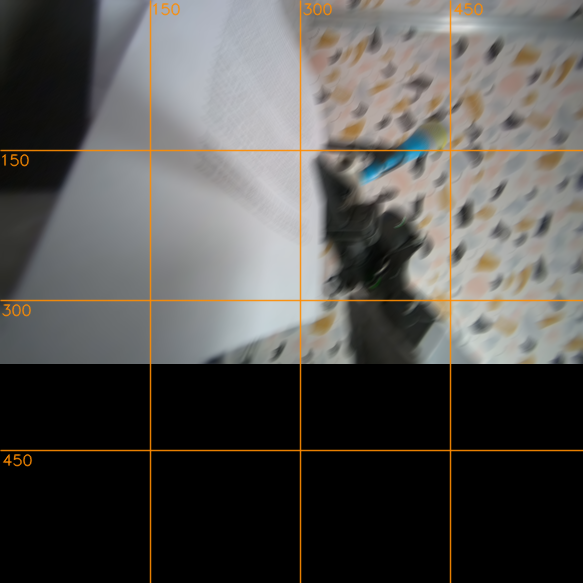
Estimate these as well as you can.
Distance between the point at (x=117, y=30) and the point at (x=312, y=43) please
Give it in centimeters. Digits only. 62.0
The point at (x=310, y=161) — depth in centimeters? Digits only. 22.0
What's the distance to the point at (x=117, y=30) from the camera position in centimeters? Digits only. 6.8
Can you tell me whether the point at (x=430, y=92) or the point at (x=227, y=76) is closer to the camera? point at (x=227, y=76)
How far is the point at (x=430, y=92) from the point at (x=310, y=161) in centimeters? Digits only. 53.0
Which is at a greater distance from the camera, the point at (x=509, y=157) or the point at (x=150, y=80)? point at (x=509, y=157)
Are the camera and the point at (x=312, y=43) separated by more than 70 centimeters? No
